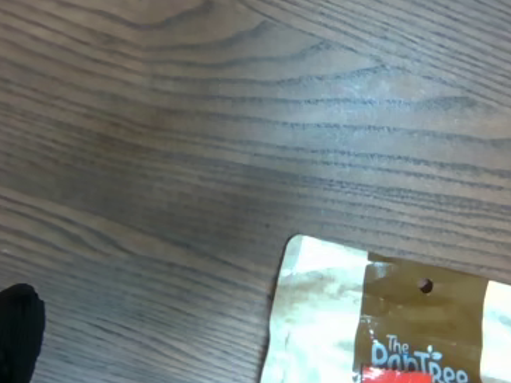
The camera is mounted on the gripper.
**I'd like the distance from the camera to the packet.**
From the lens, the packet is about 246 mm away.

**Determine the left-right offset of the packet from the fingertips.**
Measured sideways from the fingers, the position of the packet is 50 mm to the right.

